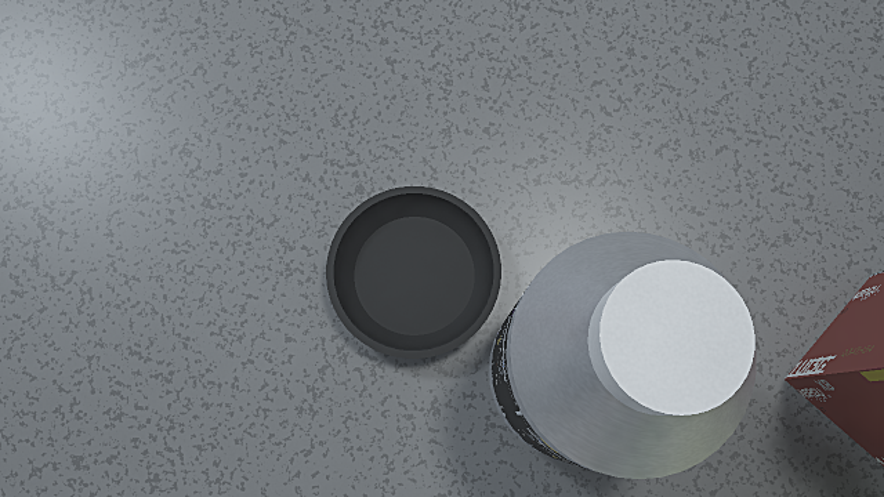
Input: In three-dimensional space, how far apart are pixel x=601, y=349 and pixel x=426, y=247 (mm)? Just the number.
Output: 130
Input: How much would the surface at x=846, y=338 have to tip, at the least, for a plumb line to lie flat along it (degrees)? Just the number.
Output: 0
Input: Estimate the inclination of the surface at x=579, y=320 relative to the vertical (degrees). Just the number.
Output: 34
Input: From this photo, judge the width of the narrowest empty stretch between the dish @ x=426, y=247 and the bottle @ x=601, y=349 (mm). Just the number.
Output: 5
